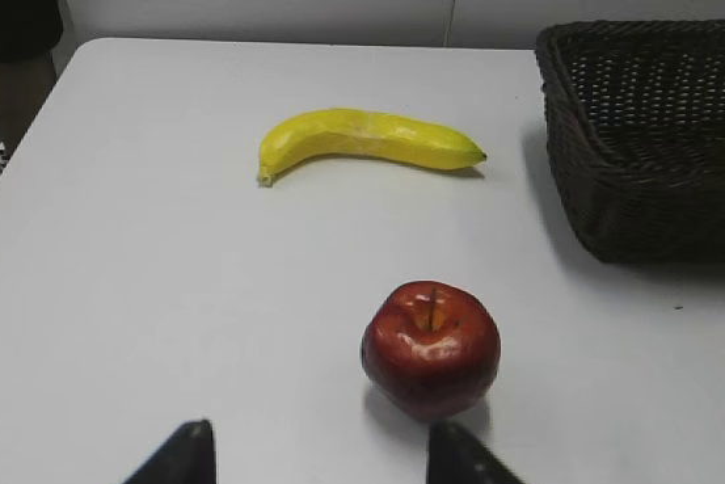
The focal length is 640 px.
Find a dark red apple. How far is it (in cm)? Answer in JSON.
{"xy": [429, 345], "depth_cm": 32.2}
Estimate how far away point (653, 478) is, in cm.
34.5
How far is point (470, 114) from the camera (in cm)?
56.4
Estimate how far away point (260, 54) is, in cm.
63.4
